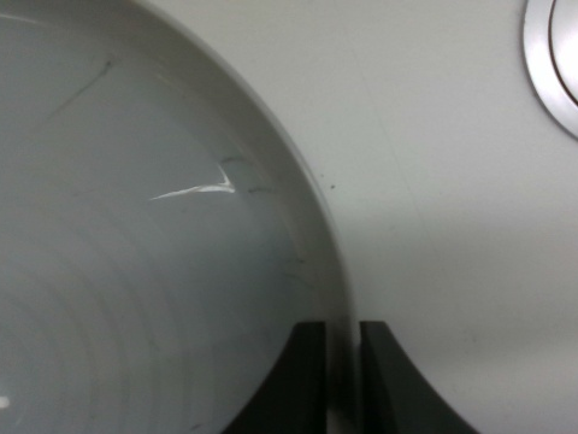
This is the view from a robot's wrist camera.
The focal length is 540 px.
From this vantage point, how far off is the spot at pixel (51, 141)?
approx. 129 millimeters
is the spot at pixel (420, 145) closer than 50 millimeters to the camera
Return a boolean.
false
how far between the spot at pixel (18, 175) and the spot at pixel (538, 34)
approx. 123 millimeters
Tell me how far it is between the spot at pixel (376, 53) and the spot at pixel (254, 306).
approx. 65 millimeters
